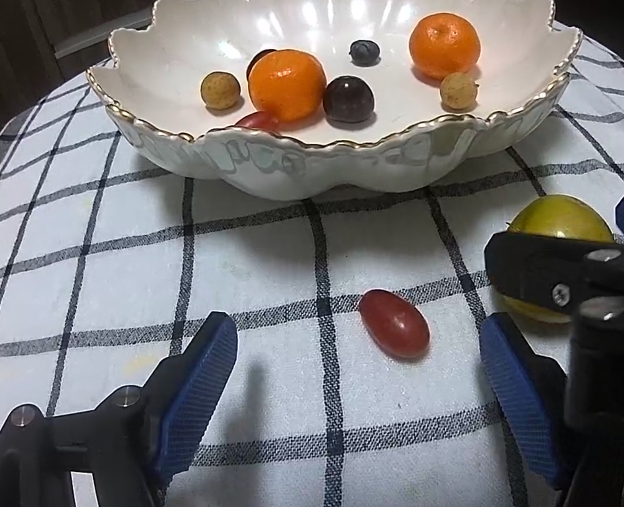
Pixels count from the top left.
The spot at pixel (203, 252) appears at a camera distance of eighteen centimetres.
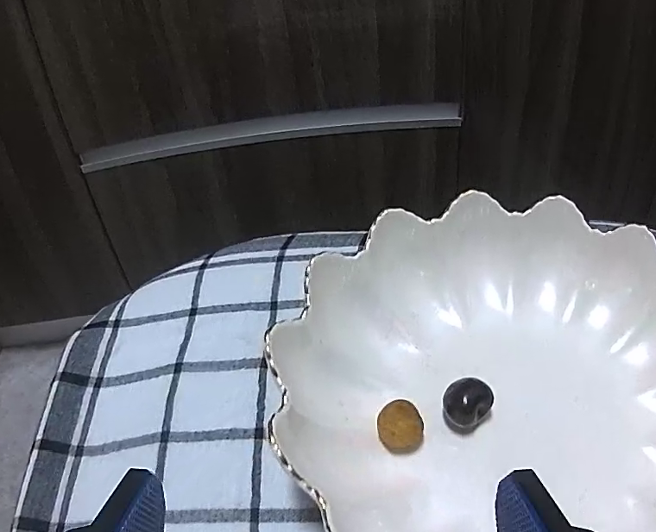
The spot at pixel (136, 519) appears at a camera distance of nine centimetres.
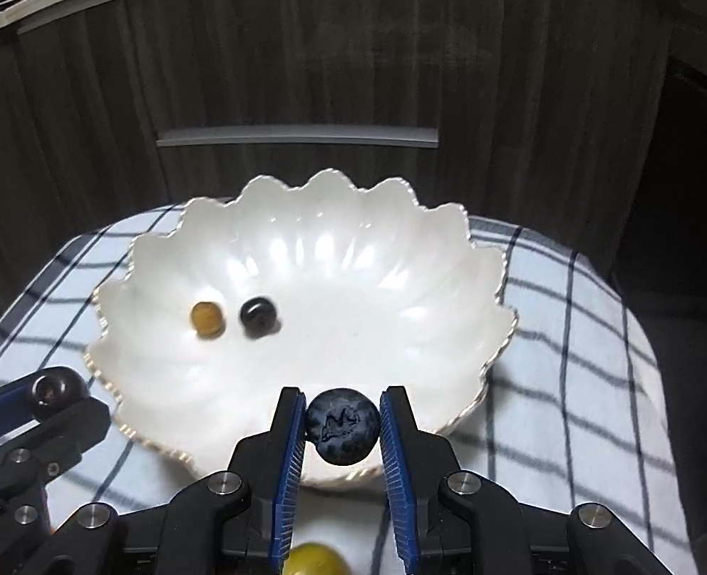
The spot at pixel (167, 153) appears at a camera distance of eighty-five centimetres.
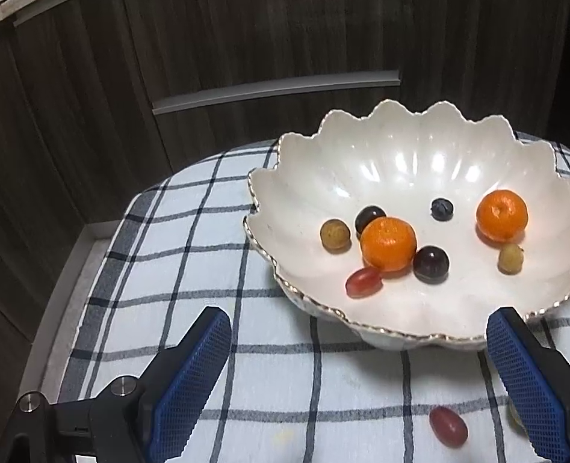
The spot at pixel (157, 20) appears at a camera distance of sixty-six centimetres.
